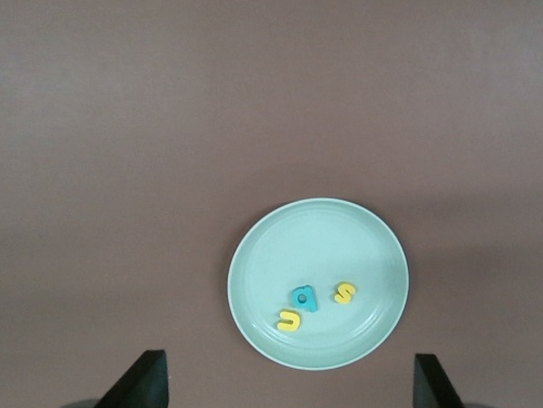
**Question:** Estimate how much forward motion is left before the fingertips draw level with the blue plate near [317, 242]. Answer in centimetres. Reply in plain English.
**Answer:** The forward distance from the fingertips along the tool axis to the blue plate near [317, 242] is 31.1 centimetres.

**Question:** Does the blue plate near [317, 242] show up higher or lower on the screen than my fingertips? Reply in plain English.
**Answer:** The blue plate near [317, 242] is higher in the picture.

